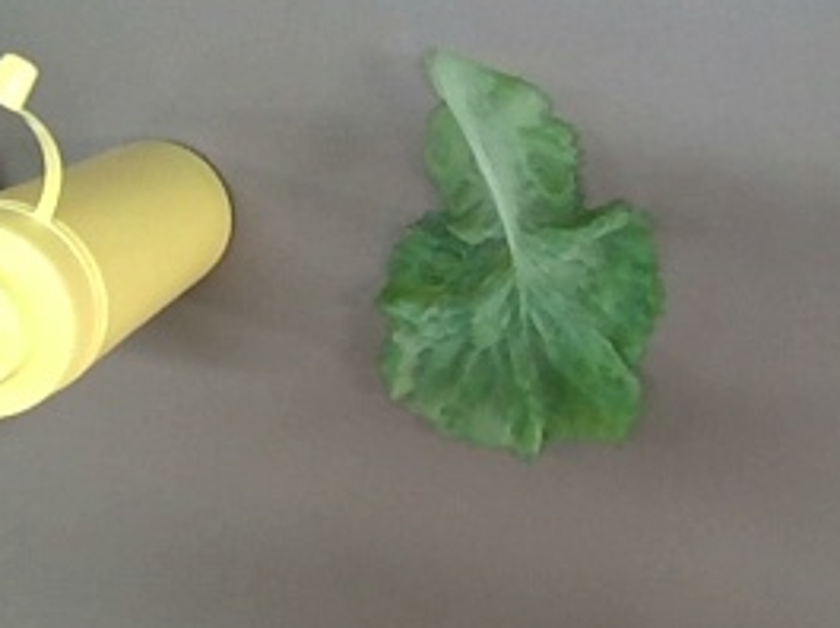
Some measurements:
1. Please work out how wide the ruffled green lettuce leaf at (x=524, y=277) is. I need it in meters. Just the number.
0.111
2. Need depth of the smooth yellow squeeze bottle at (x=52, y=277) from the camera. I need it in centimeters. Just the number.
35.5
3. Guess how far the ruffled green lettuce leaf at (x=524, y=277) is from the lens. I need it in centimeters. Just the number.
49.7
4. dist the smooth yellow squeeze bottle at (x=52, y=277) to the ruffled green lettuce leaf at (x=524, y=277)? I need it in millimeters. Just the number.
196
